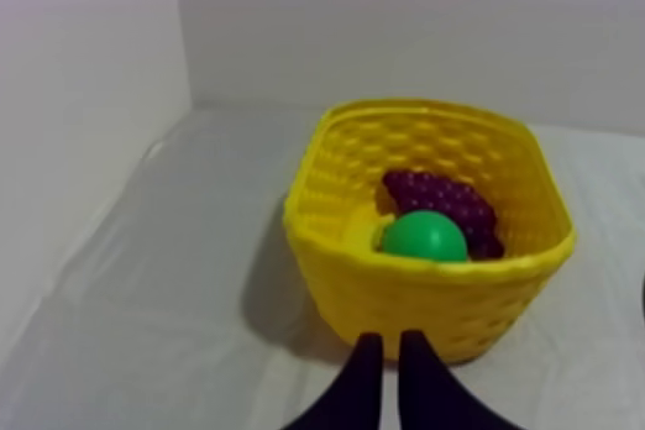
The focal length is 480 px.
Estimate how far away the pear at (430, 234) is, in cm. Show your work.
Physical span ≈ 6.3 cm
Edge pixels: (385, 229), (465, 239)
Apparent span = √((465 - 385)² + (239 - 229)²) = 81 px
Distance = focal length · physical span / apparent span = 480 · 6.3 / 81 = 37.3 cm
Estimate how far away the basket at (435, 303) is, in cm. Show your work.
Physical span ≈ 18.2 cm
Edge pixels: (283, 219), (573, 241)
Apparent span = √((573 - 283)² + (241 - 219)²) = 291 px
Distance = focal length · physical span / apparent span = 480 · 18.2 / 291 = 30.0 cm
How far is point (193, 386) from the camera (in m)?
0.321
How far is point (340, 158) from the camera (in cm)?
42.9
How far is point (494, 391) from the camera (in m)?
0.317
